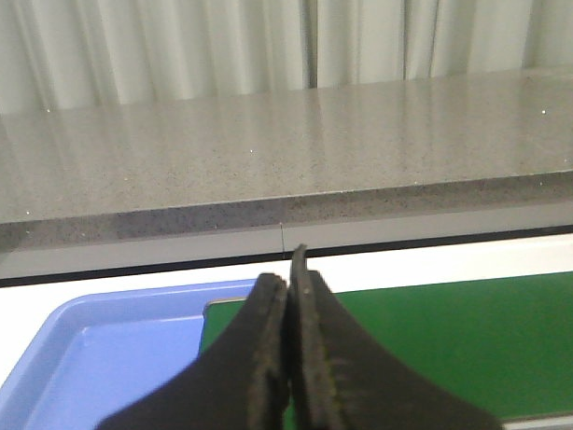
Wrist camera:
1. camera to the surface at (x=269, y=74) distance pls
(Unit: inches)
45.9 in
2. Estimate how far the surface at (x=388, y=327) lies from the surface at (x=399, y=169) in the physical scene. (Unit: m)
0.301 m
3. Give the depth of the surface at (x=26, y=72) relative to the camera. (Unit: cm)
109.6 cm
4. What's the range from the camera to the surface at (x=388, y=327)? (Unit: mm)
393 mm
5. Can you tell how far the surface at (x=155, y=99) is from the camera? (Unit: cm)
116.4 cm
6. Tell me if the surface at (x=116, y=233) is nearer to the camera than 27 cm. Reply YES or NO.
NO
